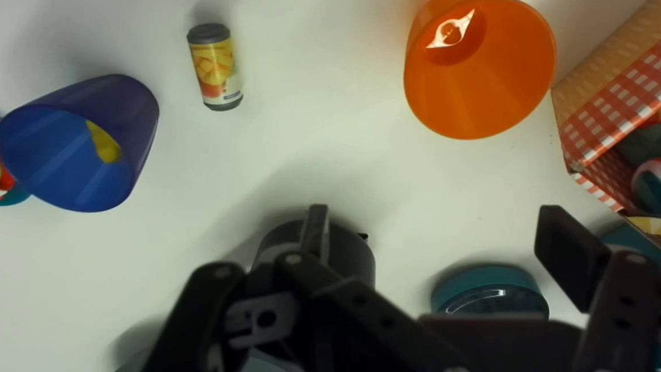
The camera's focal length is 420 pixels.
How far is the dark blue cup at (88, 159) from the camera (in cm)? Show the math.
Real size ~ 7.9 cm
Opposite edges: (64, 88), (105, 209)
Size in the image = sqrt((105 - 64)**2 + (209 - 88)**2) = 128 px
Distance from the camera = focal length * real size / size in the image = 420 * 7.9 / 128 = 25.9 cm
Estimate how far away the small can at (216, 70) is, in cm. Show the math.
Real size ~ 5.6 cm
Opposite edges: (206, 24), (225, 110)
Size in the image = sqrt((225 - 206)**2 + (110 - 24)**2) = 88 px
Distance from the camera = focal length * real size / size in the image = 420 * 5.6 / 88 = 26.7 cm
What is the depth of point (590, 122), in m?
0.232
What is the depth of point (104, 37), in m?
0.283
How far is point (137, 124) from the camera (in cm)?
26.7
